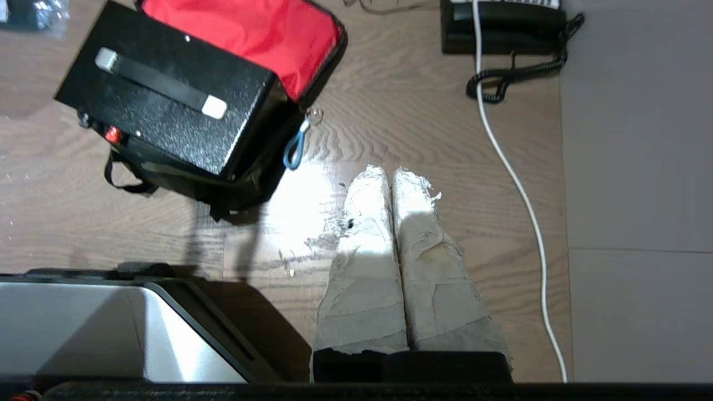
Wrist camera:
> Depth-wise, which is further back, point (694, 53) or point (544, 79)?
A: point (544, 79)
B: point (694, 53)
A
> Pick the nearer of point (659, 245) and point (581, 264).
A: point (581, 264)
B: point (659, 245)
B
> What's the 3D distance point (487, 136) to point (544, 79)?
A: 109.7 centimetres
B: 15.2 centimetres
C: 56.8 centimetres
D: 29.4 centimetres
B
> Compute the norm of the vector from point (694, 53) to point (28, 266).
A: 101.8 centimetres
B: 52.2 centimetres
A
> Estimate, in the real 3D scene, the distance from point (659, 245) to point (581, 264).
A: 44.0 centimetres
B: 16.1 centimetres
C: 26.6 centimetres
B
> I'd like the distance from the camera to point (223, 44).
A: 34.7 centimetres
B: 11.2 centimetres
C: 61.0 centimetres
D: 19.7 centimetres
C
